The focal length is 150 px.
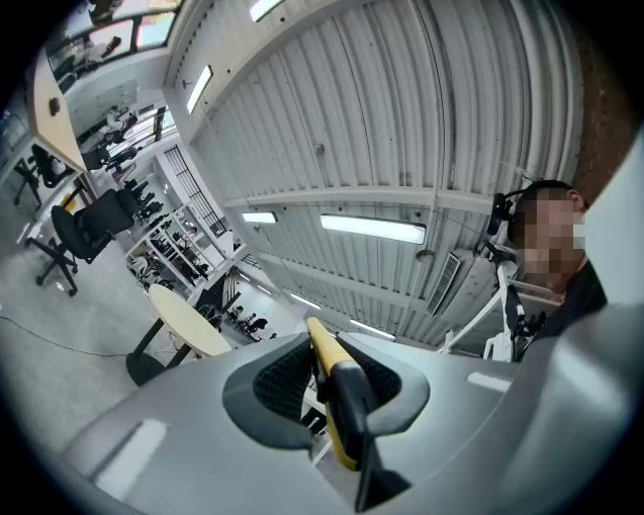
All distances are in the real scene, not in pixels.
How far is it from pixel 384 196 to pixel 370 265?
138.1 centimetres

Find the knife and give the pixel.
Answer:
(325,348)

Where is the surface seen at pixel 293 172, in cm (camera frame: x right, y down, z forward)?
(-41.7, -125.6, 205.8)

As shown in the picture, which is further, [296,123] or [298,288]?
[298,288]

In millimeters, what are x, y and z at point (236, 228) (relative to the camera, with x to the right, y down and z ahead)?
(-2665, -913, 4320)

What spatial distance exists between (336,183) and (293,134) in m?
0.852

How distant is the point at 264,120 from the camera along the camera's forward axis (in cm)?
162.4

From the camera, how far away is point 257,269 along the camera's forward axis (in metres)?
6.859

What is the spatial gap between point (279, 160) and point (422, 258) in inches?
91.08

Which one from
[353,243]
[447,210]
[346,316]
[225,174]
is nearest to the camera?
[447,210]

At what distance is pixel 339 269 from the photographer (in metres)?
3.205

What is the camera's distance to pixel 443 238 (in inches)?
60.31

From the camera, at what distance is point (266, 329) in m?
5.957

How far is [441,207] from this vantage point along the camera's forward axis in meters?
1.326

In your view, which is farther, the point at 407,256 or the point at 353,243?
the point at 353,243

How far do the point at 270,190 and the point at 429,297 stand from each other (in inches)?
136.05

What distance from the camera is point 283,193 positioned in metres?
2.358

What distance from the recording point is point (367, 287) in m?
2.933
